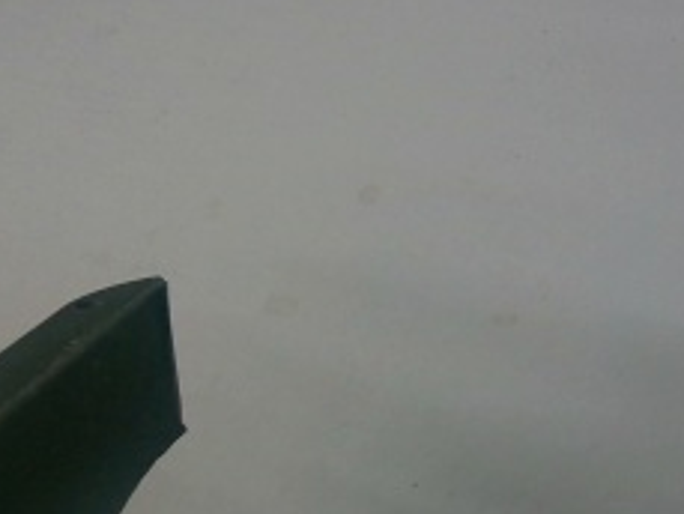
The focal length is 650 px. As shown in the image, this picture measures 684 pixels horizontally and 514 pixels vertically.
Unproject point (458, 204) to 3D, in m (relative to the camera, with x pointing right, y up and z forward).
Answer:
(0.034, 0.015, 0.183)

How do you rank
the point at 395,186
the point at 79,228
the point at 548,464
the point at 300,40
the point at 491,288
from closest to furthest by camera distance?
the point at 548,464, the point at 491,288, the point at 395,186, the point at 79,228, the point at 300,40

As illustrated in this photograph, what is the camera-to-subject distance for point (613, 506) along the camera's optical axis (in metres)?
0.123

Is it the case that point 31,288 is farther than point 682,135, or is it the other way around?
point 31,288

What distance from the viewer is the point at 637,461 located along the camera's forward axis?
12.7cm

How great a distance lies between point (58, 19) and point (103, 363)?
0.926 ft

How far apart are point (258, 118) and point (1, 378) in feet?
0.563

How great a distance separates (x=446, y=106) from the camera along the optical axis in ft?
0.694

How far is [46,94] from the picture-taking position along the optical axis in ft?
0.889

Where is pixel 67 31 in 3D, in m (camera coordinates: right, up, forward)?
(-0.119, 0.099, 0.303)

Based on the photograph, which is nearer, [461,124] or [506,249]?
[506,249]

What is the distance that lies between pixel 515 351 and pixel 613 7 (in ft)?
0.489

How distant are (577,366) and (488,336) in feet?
0.073

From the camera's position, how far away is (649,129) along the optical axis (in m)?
0.184

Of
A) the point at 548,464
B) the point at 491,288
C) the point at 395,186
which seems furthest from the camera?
the point at 395,186

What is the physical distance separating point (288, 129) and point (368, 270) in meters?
0.070

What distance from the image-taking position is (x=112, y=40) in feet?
0.948

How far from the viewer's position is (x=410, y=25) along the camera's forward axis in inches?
9.73

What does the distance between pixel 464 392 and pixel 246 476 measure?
5.2 centimetres

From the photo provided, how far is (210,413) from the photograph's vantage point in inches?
6.27

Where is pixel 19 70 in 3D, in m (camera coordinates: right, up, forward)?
(-0.132, 0.078, 0.289)

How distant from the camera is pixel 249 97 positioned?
240 mm

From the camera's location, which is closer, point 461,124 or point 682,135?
point 682,135
